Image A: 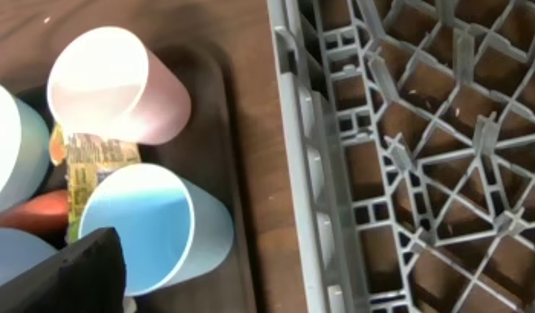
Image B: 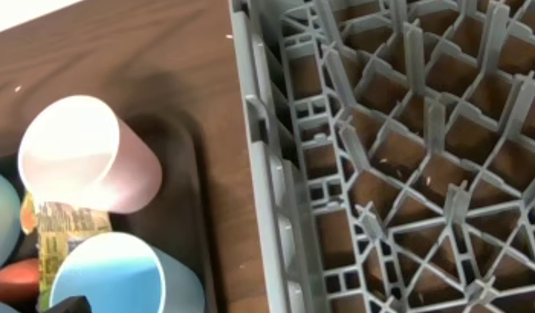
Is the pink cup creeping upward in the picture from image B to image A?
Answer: yes
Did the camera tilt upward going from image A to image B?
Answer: yes
